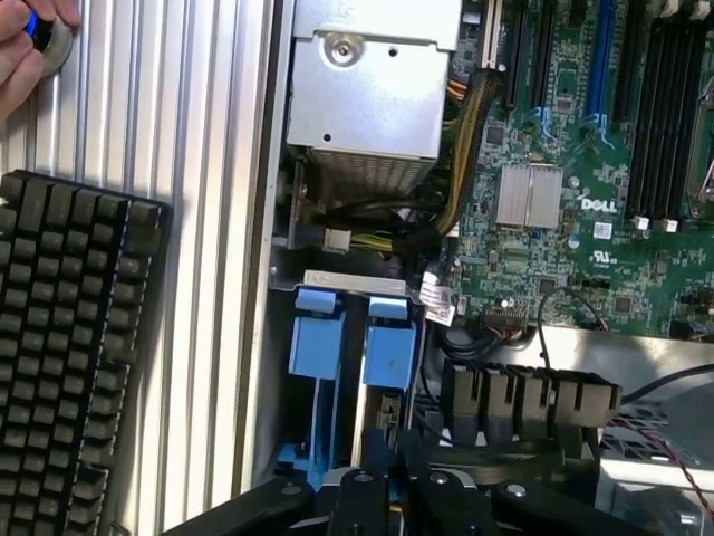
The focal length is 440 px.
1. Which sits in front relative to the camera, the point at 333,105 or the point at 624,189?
The point at 333,105
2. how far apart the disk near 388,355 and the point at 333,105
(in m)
About 0.107 m
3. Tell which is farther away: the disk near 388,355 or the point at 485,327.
The point at 485,327
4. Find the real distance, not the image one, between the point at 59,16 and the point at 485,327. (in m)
About 0.386 m
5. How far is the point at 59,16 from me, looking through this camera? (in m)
About 0.318 m
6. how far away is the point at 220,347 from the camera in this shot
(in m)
About 0.358 m
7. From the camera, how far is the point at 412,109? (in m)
About 0.176 m
